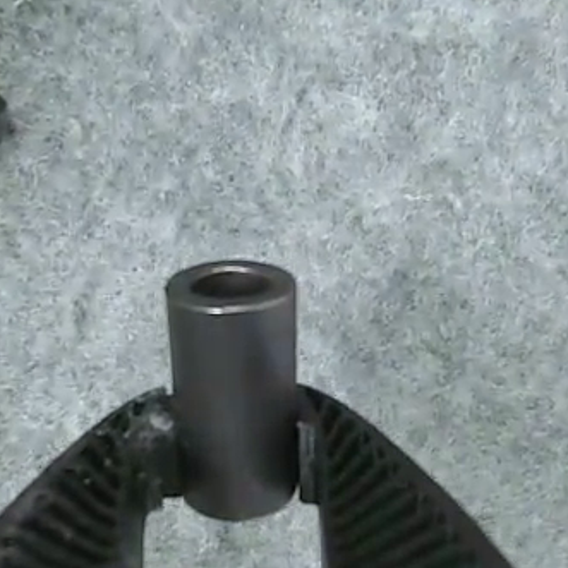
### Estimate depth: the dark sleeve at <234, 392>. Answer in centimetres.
Somewhere near 11.1 cm.

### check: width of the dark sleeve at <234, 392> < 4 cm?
Yep

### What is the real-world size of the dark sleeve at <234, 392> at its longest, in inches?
Maybe 1.6 in.

